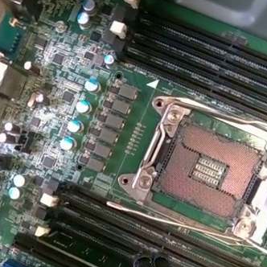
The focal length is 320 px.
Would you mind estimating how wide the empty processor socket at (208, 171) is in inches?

2.3 in.

